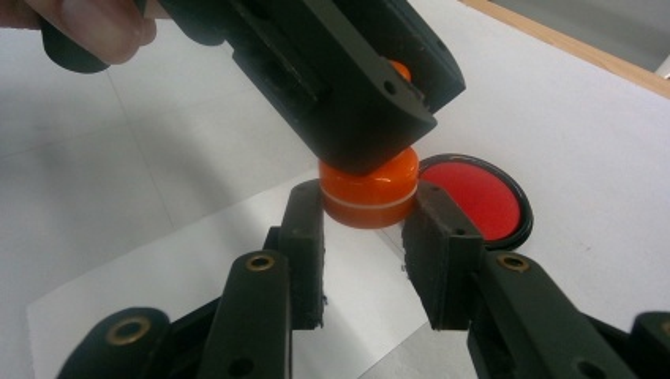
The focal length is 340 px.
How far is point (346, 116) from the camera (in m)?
0.068
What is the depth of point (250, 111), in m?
0.241
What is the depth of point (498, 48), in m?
0.337
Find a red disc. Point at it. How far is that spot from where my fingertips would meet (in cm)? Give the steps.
Where the fingertips would meet: pixel (361, 209), depth: about 11.2 cm
Red disc: pixel (482, 195), depth: about 18.6 cm
Ahead = object depth - fingertip depth = 18.6 - 11.2 = 7.4 cm
Right of the fingertips: about 7.2 cm
Down from the fingertips: about -0.3 cm
Straight-line distance = sqrt(ahead^2 + right^2 + down^2) = sqrt(7.4^2 + 7.2^2 + (-0.3)^2) = 10.3 cm
